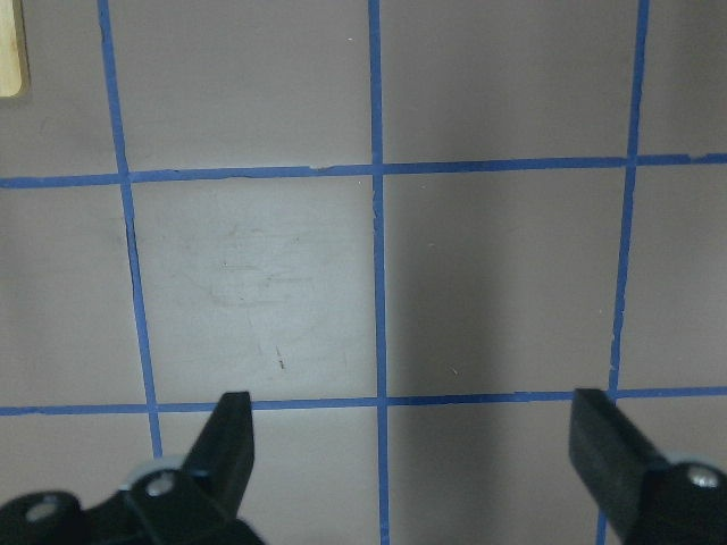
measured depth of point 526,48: 47.3 centimetres
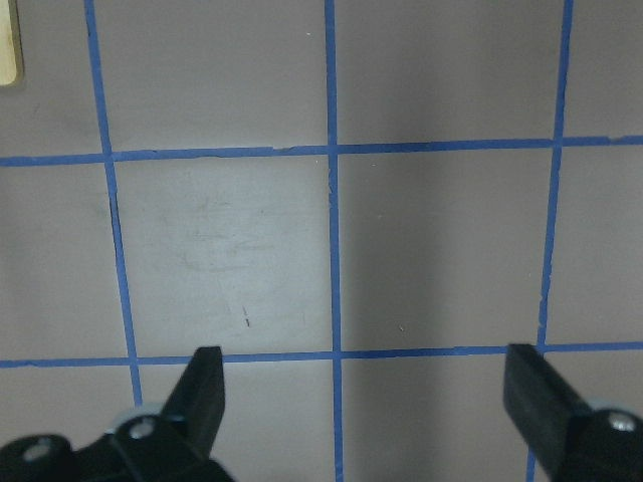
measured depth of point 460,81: 48.1 centimetres
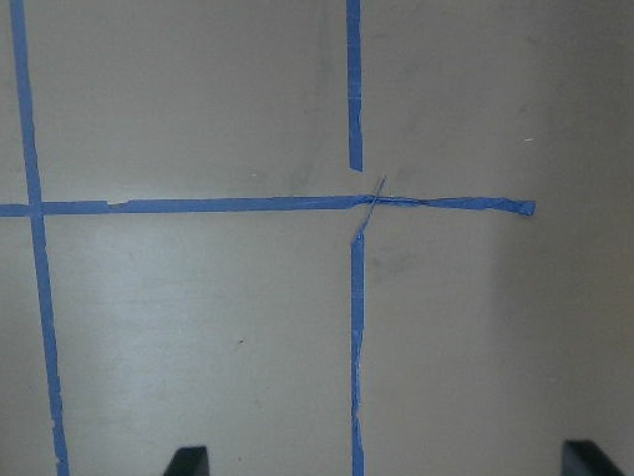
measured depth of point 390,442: 46.1 centimetres
